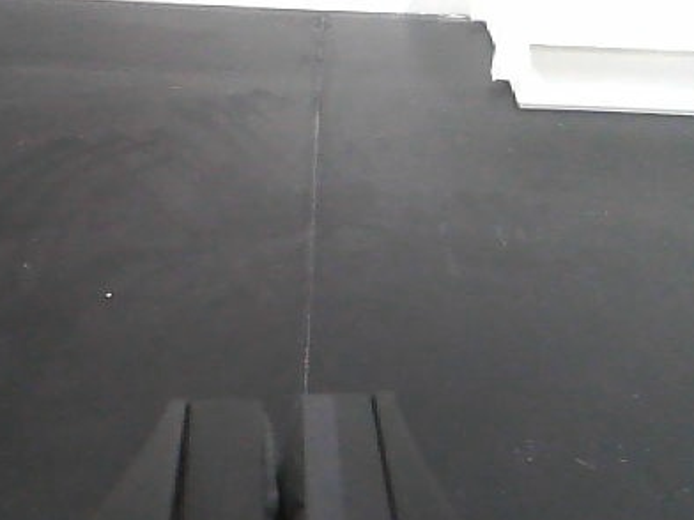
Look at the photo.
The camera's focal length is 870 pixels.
### 72 centimetres: is point (146,319) farther than that from the camera?
no

### closer one? point (471,395) / point (183,154)
point (471,395)

### Find which of point (468,50) and point (567,76) lies farther from the camera.
point (468,50)

### From this vantage point, how far off is point (11,221)?
approximately 44.2 centimetres

### Is it more than 15 centimetres from the camera to point (289,356)?
yes

### how far apart point (567,76) and point (289,356)
approximately 32.5 centimetres

